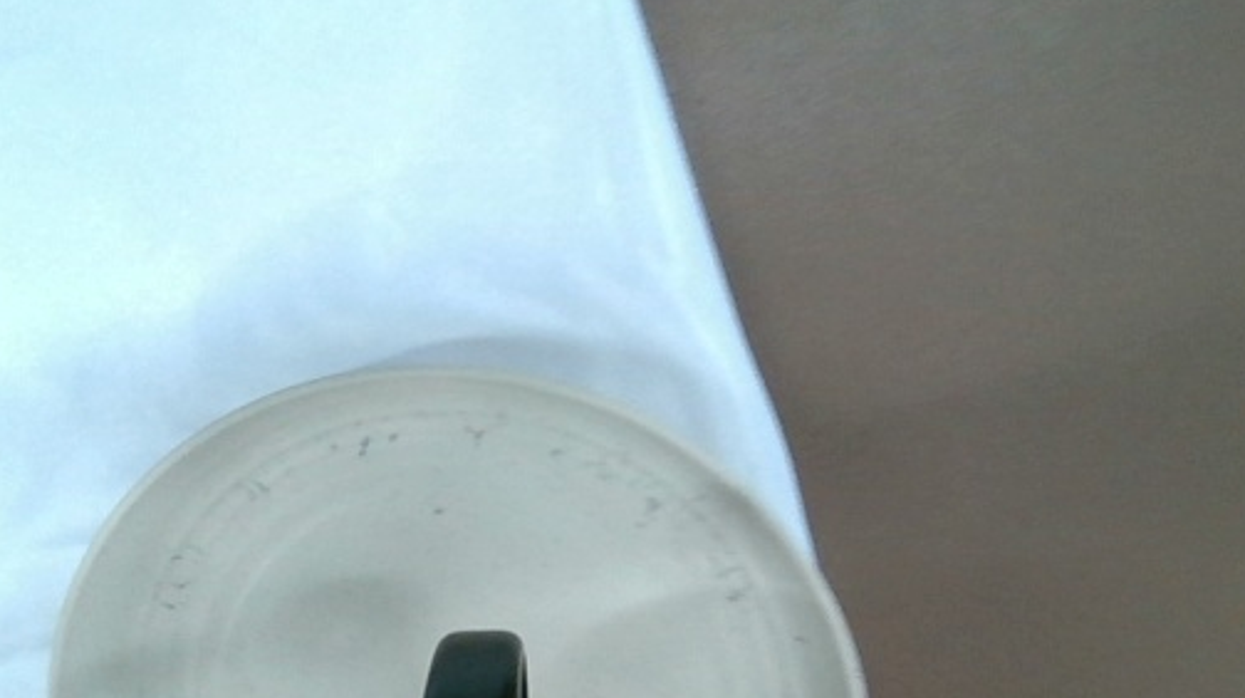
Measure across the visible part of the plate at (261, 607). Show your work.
True size ≈ 22.8 cm
Edge pixels: (56, 656), (847, 633)
Size in pixels = √((847 − 56)² + (656 − 633)²) = 791 px
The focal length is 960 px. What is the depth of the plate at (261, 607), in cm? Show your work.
Depth = focal length × true size ÷ size in pixels = 960 × 22.8 ÷ 791 = 27.7 cm
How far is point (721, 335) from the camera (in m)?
0.261
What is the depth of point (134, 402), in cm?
27.4
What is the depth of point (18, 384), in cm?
27.5
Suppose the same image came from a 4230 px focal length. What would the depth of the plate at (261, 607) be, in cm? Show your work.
Depth = focal length × true size ÷ size in pixels = 4230 × 22.8 ÷ 791 = 121.9 cm
